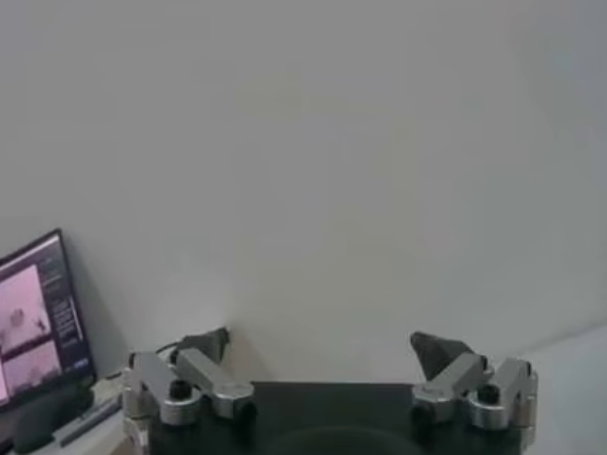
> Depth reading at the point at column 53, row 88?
0.685 meters.
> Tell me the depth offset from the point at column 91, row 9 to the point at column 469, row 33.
-0.092 meters.
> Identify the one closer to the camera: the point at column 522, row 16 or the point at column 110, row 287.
The point at column 522, row 16.
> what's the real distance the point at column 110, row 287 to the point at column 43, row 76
0.327 meters.
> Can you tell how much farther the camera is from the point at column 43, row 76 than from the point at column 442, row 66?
0.107 meters.
